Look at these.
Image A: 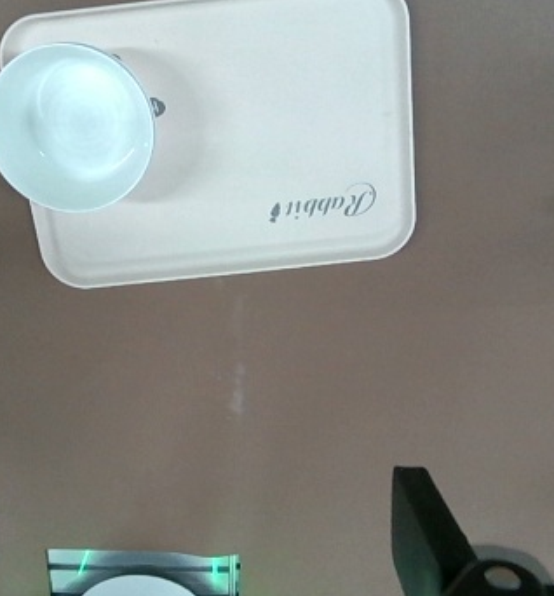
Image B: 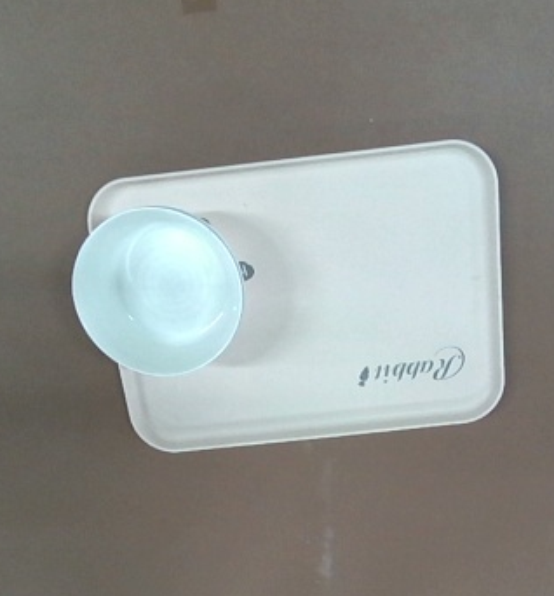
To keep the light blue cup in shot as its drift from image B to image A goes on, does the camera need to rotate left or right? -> left
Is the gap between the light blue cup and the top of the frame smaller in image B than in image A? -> no
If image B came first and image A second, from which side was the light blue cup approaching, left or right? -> right
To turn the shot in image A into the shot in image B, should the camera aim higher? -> yes
